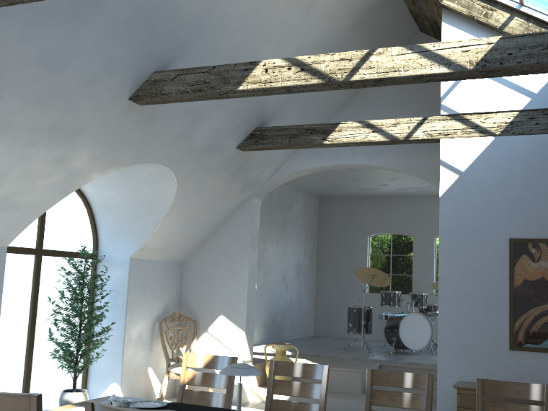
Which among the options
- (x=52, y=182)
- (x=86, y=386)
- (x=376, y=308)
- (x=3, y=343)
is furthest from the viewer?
(x=376, y=308)

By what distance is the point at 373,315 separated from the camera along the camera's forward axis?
12970 mm

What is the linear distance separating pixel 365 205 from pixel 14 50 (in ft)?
31.6

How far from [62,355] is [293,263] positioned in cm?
617

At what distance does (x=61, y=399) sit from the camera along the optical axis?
7.09 metres

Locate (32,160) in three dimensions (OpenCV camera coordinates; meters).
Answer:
(-2.03, -0.38, 5.49)

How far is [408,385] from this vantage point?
4319mm

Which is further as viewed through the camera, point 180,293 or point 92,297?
point 180,293

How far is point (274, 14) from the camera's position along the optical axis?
592 cm

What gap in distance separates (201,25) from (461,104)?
2710mm

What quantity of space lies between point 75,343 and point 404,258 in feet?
24.3

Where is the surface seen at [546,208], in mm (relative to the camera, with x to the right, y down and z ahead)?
(2569, 31, 5886)

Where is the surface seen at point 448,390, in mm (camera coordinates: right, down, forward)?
(1670, 1774, 6055)

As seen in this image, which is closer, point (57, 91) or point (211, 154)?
point (57, 91)

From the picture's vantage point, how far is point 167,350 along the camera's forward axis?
339 inches

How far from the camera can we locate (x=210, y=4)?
5.32 m

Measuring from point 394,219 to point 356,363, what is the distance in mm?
4585

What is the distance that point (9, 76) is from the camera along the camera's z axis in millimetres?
4660

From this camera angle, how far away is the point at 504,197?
19.9ft

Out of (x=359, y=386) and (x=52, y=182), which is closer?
(x=52, y=182)

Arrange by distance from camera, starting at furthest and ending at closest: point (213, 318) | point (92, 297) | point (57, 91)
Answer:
point (213, 318)
point (92, 297)
point (57, 91)

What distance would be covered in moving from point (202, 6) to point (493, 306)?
149 inches

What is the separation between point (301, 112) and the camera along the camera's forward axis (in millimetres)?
7709
